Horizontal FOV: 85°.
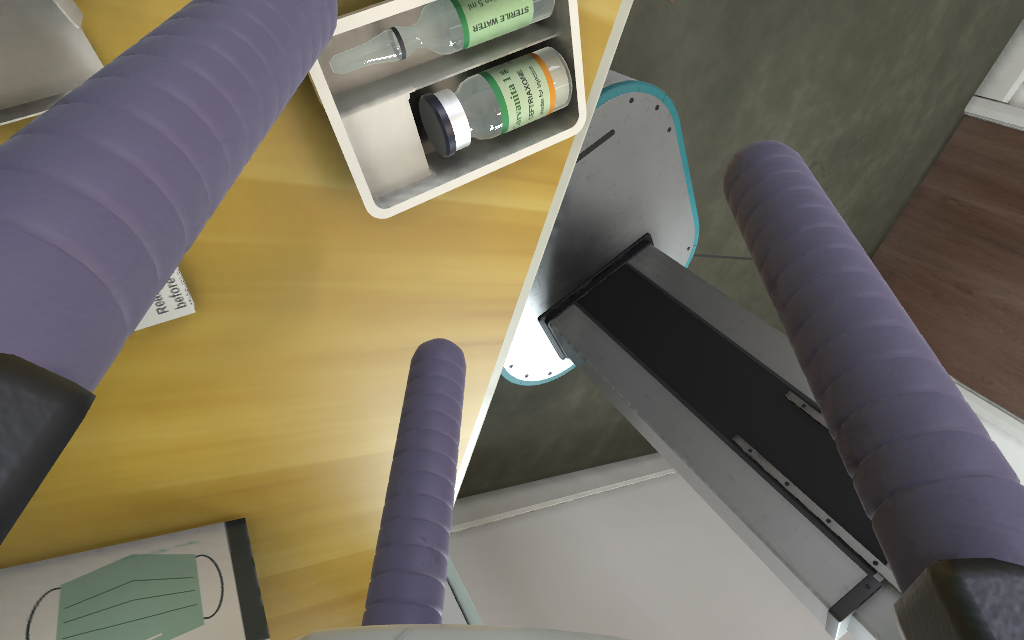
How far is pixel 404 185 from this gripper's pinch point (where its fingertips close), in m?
0.07

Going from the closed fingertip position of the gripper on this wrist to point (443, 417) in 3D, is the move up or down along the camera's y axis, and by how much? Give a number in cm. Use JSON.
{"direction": "down", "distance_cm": 5.6}

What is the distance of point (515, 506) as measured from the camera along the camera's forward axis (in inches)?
68.13

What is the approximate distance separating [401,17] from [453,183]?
0.05m

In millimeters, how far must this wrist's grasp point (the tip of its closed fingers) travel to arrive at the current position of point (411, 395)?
60

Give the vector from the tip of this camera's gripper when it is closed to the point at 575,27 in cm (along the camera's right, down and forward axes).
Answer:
(2.3, -6.6, 4.8)

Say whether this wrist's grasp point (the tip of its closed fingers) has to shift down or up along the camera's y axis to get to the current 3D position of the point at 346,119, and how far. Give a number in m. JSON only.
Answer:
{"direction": "up", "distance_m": 0.032}

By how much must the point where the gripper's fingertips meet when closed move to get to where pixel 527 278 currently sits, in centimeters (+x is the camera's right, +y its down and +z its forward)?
(1.0, 1.0, 13.4)

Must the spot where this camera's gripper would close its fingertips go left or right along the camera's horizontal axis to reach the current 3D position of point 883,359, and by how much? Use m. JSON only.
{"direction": "right", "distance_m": 0.053}

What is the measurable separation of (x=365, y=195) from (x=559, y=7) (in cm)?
9.1

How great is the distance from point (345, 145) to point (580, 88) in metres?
0.09

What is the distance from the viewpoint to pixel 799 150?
1578 mm

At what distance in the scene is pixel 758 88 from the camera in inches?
53.56

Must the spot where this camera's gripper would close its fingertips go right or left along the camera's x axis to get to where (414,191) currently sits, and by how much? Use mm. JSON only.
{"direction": "left", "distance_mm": 32}

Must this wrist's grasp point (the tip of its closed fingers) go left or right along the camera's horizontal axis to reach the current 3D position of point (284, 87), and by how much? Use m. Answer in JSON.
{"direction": "left", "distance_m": 0.030}

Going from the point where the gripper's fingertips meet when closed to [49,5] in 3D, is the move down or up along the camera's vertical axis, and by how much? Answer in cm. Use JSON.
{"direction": "up", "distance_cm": 4.7}

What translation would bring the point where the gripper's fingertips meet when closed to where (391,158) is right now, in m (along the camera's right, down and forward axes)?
(-0.038, -0.024, 0.051)

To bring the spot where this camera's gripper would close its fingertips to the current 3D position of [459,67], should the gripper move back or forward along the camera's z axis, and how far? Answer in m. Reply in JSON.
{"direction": "forward", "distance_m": 0.047}

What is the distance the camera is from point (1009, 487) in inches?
2.49

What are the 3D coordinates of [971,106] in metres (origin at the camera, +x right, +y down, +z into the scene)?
(1.549, -0.720, 1.893)
